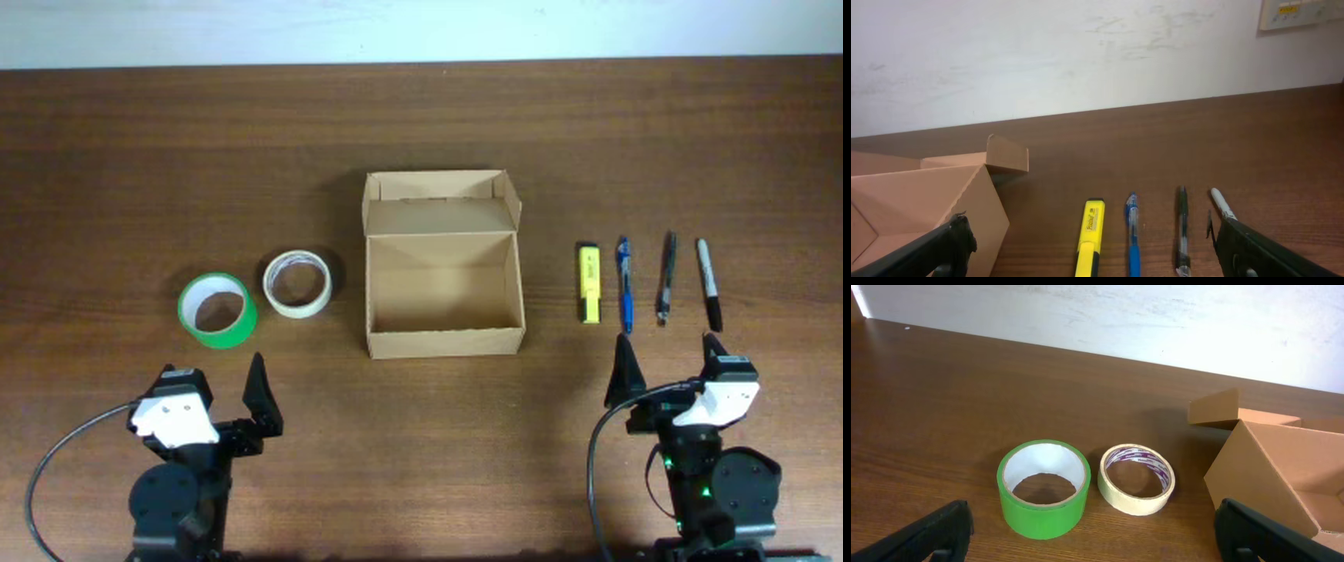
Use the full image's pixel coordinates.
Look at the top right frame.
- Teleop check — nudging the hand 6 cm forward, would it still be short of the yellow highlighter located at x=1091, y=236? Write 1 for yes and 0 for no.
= 1
